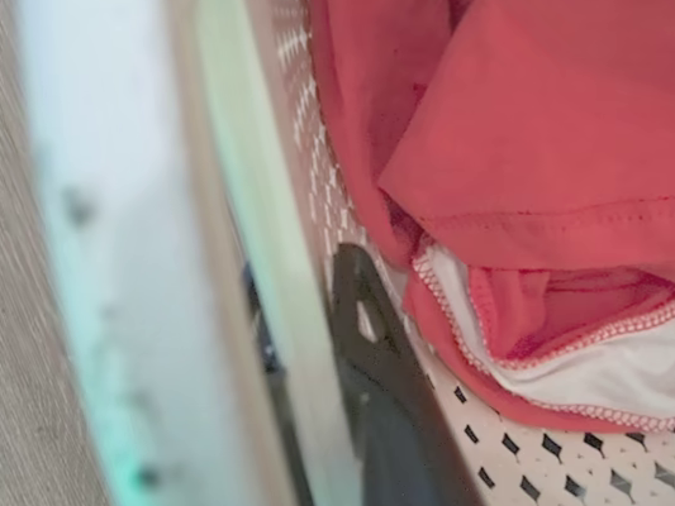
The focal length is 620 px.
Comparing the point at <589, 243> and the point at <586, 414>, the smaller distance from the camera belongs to the point at <589, 243>.
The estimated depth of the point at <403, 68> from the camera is 149 millimeters.
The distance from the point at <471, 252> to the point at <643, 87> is 56 millimeters.
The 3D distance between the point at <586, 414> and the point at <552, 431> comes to 11 millimeters.
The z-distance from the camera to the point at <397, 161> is 145 millimeters.
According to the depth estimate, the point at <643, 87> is 123 millimeters from the camera.
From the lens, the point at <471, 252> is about 157 millimeters away.
